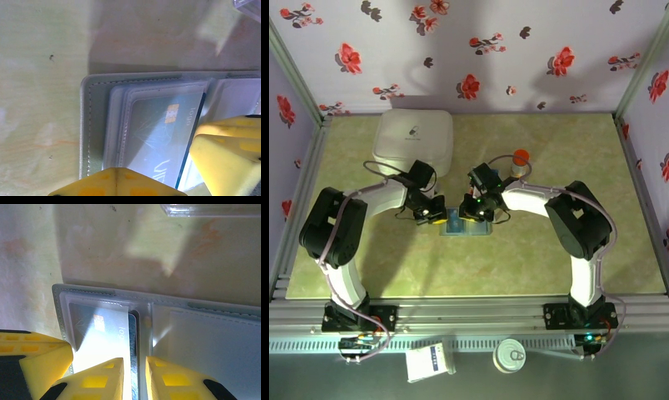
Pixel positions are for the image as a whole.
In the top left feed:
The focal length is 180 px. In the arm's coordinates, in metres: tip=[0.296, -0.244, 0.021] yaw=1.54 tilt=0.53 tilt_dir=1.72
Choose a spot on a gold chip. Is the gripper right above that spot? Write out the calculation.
Gold chip: at (172, 113)
Where the gripper would land: (115, 164)
Error right in the image: about 0.035 m
Error up in the image: about 0.023 m
Image right, in the arm's axes = (cos(yaw), sin(yaw)) = (cos(1.54), sin(1.54)) = (0.031, 1.000)
Image up, in the arm's axes = (-sin(yaw), cos(yaw)) = (-1.000, 0.031)
Move = error right * image right + error up * image up = 0.035 * (0.031, 1.000) + 0.023 * (-1.000, 0.031) = (-0.022, 0.036) m
Goal = tip + move = (0.296, -0.244) + (-0.022, 0.036) = (0.274, -0.208) m
Length of the move = sqrt((-0.022)^2 + 0.036^2) = 0.042 m
Lined up (within 0.02 m)? 0.042 >= 0.02, so no
